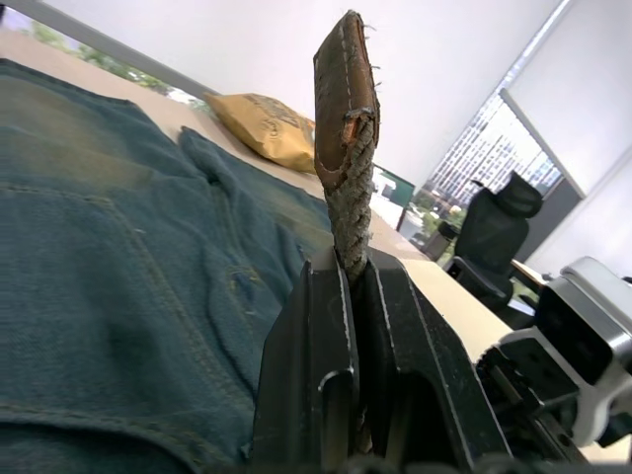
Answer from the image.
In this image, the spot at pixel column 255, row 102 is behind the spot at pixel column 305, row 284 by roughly five hundred sixty-one millimetres.
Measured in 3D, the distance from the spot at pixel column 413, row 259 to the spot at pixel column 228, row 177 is four hundred one millimetres.
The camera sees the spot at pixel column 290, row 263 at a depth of three hundred thirty-six millimetres.
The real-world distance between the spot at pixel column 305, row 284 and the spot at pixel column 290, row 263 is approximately two hundred sixty-four millimetres.
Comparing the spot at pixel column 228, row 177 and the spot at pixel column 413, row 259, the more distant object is the spot at pixel column 413, row 259.
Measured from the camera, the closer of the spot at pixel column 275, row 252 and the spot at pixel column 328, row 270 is the spot at pixel column 328, row 270.
